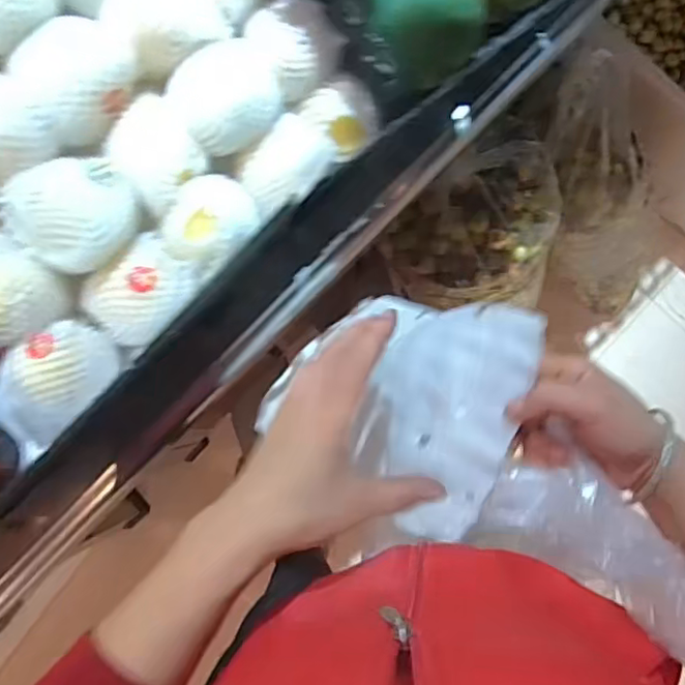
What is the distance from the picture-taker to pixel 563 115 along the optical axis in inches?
33.47

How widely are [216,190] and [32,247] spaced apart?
14.1 centimetres

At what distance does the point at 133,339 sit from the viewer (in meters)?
0.507

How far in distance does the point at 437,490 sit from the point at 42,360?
31.3 centimetres

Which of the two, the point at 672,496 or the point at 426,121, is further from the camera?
the point at 426,121

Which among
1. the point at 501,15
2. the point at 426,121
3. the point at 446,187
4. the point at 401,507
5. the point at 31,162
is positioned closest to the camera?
the point at 401,507

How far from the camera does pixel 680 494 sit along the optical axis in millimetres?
363

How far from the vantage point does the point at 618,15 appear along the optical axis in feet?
3.958

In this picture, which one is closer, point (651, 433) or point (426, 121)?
point (651, 433)

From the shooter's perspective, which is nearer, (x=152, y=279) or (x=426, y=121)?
(x=152, y=279)

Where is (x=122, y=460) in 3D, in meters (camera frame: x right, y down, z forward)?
(-0.198, 0.110, 0.587)

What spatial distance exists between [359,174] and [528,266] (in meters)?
0.382

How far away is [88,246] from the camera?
1.529 ft

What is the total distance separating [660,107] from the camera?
1155mm

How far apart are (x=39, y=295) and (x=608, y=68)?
75.5 centimetres

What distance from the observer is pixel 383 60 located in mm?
482

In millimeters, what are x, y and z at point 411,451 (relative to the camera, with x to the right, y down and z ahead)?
(50, 78, 439)

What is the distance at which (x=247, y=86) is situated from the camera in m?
0.499

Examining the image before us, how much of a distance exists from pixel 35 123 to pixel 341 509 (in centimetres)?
34.3

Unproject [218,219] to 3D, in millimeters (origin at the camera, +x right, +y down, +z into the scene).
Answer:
(-93, -93, 497)

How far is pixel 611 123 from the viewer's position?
2.943 feet

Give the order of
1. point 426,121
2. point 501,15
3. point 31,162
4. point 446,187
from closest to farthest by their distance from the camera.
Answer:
point 31,162
point 501,15
point 426,121
point 446,187

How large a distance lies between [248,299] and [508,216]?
0.396m
